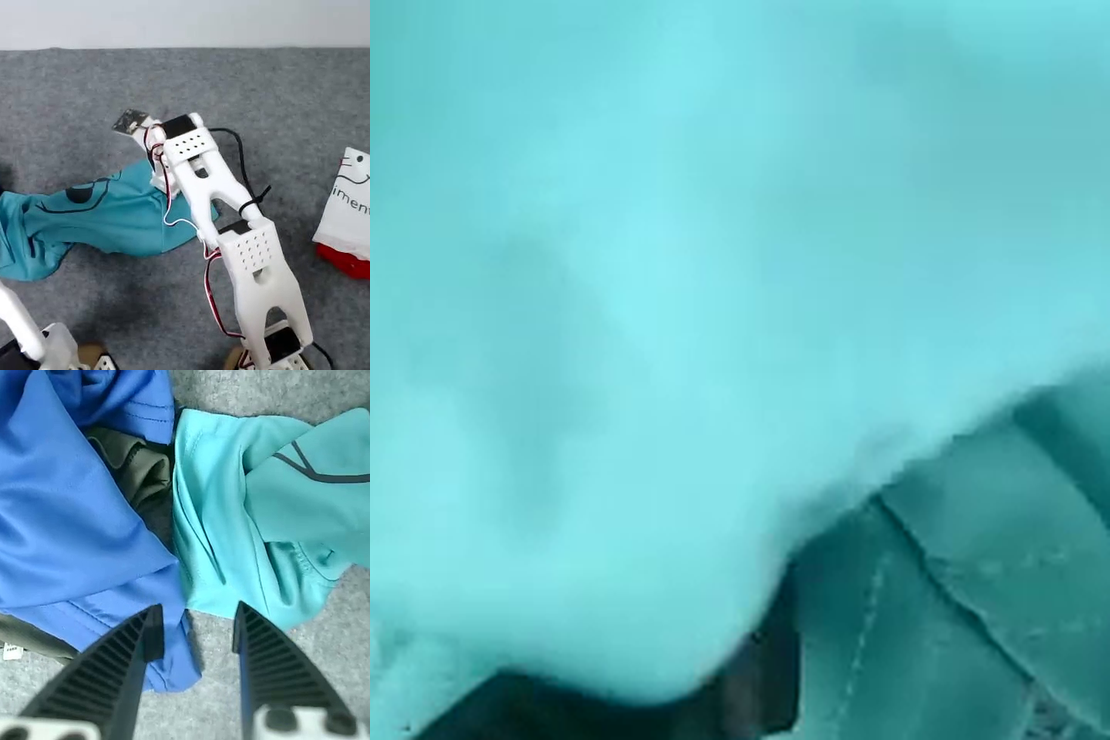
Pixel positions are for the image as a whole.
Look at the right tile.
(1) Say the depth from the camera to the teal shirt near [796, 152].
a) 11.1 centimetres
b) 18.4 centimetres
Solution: a
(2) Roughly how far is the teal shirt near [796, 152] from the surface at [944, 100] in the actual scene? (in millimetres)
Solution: 13 millimetres
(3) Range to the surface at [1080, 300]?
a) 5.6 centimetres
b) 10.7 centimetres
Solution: b
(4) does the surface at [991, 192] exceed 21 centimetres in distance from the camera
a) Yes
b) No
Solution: b
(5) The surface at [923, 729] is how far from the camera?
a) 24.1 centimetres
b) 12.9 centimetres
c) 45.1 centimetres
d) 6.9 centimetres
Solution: b
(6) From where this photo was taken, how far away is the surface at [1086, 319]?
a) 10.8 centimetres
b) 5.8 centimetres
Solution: a
